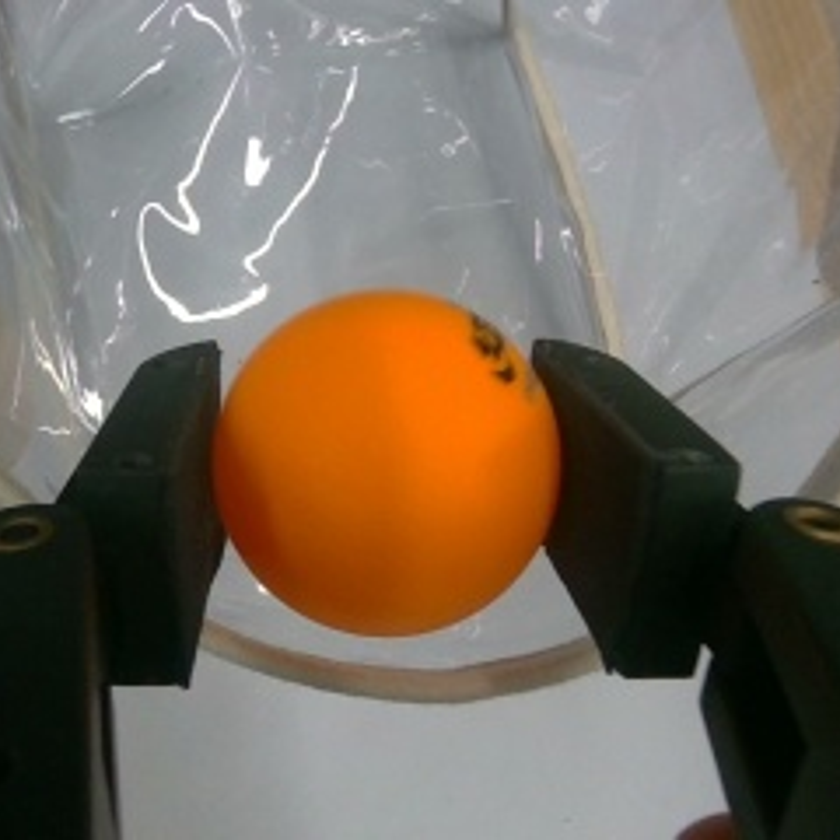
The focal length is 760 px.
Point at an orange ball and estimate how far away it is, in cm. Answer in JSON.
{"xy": [386, 439], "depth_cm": 8.2}
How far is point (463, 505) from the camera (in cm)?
8.2
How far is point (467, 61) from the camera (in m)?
0.36
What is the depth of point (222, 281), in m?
0.34
